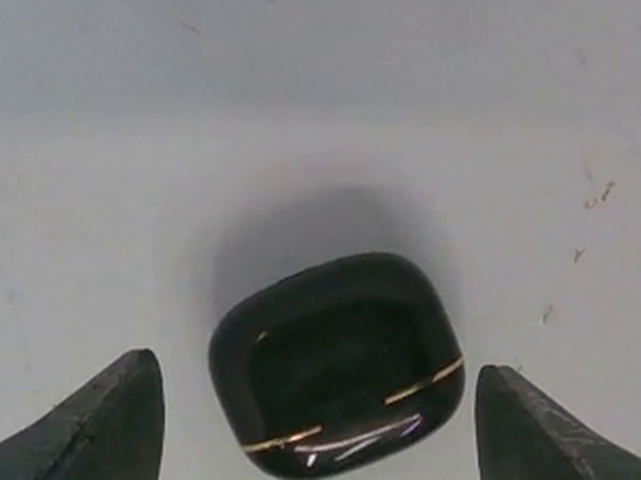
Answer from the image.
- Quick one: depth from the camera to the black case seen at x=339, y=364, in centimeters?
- 19.0 centimeters
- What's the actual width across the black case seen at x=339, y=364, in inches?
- 2.0 inches
